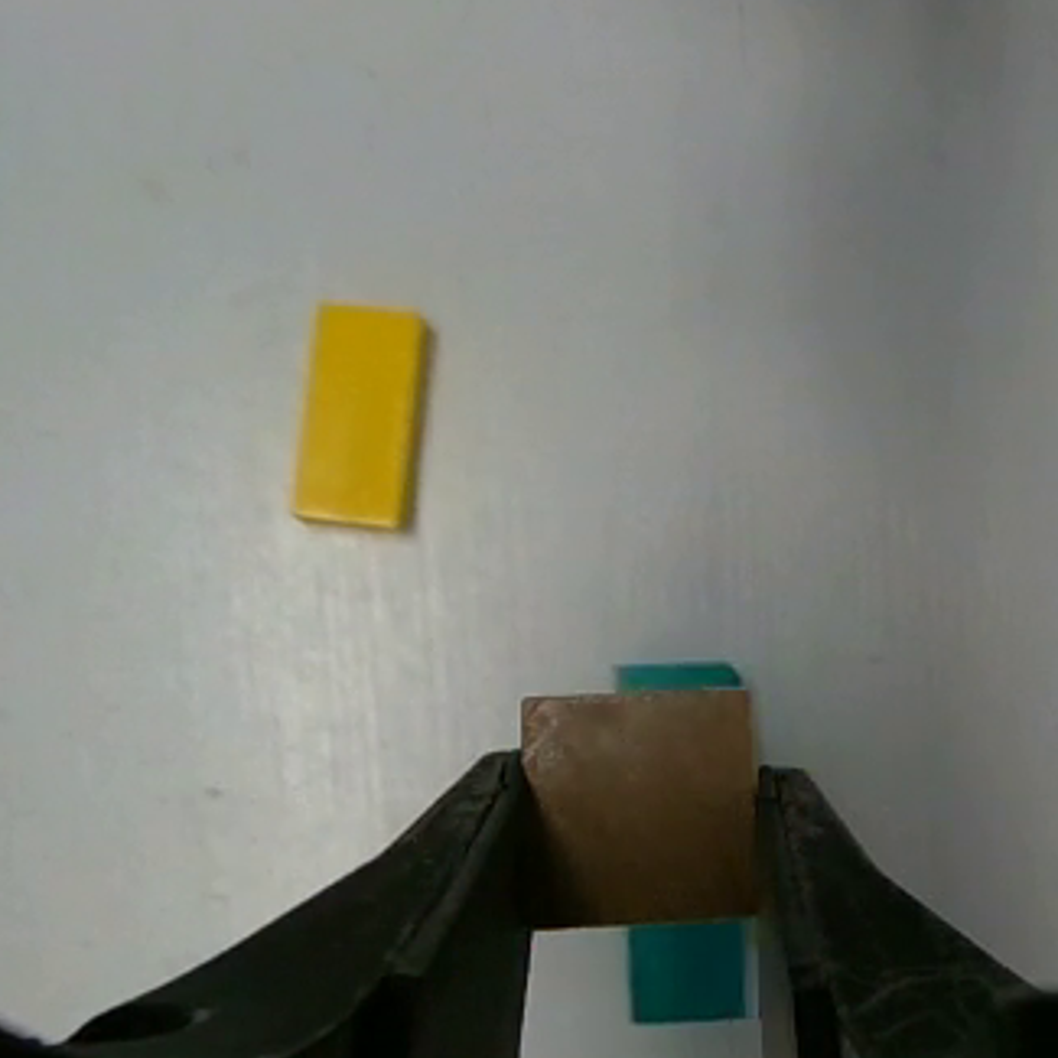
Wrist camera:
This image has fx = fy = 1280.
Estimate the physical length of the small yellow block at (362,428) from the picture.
4.8 cm
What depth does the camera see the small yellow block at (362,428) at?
29.0 cm
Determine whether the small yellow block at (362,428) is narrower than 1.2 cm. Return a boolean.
False
